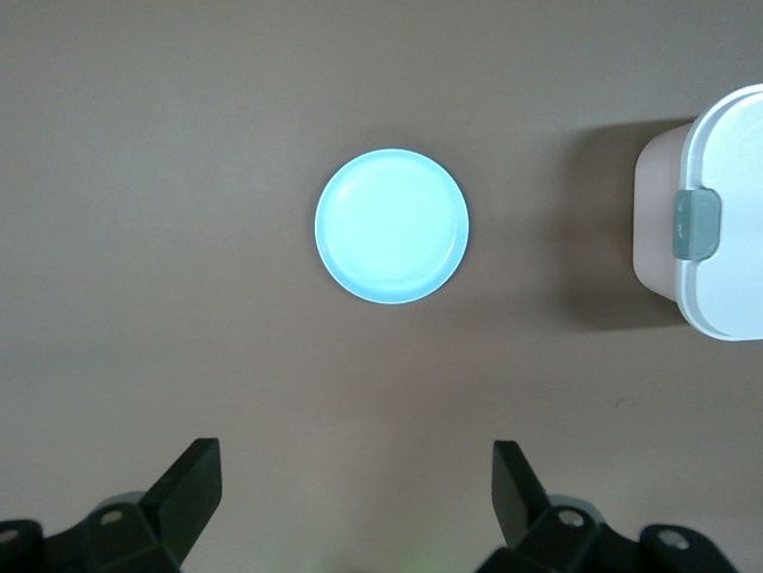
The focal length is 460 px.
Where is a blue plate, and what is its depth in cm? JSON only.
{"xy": [390, 215], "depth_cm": 56.8}
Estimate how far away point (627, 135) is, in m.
0.554
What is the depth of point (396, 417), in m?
0.630
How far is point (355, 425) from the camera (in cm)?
63.2
